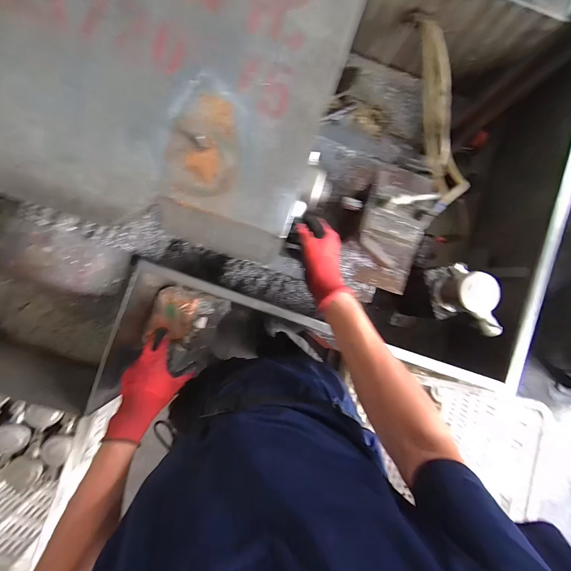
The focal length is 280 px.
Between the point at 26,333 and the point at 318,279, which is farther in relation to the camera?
the point at 26,333

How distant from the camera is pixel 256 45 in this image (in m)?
0.321

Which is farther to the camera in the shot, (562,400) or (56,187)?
(562,400)

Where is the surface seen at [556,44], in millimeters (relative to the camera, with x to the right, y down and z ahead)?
(400, -355, 409)

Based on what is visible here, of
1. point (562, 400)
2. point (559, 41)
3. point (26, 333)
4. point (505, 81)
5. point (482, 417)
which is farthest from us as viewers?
point (562, 400)

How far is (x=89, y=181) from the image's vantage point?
1.128 ft

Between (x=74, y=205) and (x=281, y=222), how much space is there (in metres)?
0.270

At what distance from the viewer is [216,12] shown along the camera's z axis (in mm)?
314

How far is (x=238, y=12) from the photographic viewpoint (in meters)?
0.314

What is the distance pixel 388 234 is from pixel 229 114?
0.292 metres

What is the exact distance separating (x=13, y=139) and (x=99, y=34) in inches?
6.29

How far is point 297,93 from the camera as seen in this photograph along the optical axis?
33.3cm

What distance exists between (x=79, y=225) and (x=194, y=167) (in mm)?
182

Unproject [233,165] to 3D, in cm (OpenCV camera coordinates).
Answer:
(-6.6, -15.2, 35.1)

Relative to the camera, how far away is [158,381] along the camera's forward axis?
0.450 m

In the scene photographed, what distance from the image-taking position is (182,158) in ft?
1.120

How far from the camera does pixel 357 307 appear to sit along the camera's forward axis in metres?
0.392

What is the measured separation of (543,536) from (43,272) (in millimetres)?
625

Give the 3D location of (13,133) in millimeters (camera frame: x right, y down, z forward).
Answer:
(-325, -181, 331)

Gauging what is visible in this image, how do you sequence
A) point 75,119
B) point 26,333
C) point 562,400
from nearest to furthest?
point 75,119, point 26,333, point 562,400

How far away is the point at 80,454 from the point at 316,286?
54.8 cm

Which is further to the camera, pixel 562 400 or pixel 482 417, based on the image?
pixel 562 400

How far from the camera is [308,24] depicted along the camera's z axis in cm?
31.2
